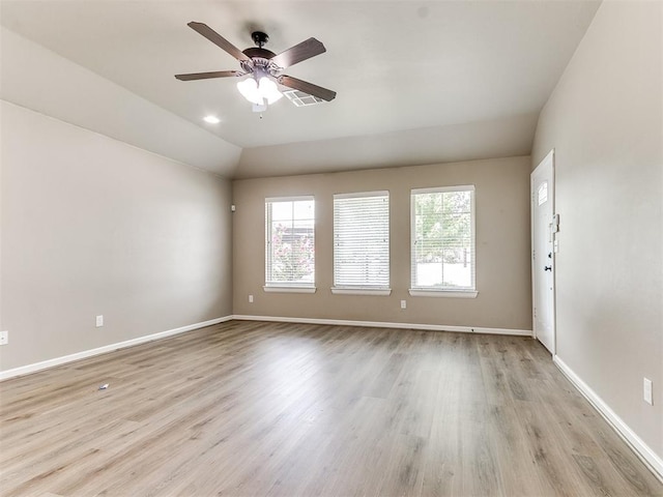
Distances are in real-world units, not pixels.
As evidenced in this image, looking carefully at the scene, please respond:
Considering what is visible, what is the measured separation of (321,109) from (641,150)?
322 centimetres

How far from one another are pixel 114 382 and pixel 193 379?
0.70 m

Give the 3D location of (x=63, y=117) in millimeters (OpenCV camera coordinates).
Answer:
(-2922, -1430, 3871)

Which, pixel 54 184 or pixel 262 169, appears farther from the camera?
pixel 262 169

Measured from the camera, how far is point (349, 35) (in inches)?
113

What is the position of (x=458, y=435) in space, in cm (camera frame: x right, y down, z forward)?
(81, 120, 227)

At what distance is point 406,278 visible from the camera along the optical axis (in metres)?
5.81

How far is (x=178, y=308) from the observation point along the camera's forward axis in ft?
18.0

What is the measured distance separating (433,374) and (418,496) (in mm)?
1906

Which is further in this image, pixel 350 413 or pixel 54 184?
pixel 54 184

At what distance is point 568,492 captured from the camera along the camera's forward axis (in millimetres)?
1707

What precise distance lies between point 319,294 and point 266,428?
395 cm

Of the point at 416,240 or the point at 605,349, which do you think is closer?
the point at 605,349

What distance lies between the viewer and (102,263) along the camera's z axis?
171 inches

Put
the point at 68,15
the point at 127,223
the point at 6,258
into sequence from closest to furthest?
the point at 68,15, the point at 6,258, the point at 127,223

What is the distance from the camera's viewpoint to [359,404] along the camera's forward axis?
2785mm

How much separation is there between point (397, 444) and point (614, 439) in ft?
4.51

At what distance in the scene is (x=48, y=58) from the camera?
3219mm

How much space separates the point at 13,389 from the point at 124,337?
151 centimetres

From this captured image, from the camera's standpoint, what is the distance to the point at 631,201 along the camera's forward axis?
2.18m

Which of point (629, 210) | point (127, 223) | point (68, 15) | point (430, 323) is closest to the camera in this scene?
point (629, 210)

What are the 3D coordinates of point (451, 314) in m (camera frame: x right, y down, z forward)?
(1.87, 1.03, 5.56)

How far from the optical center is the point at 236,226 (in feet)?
22.4
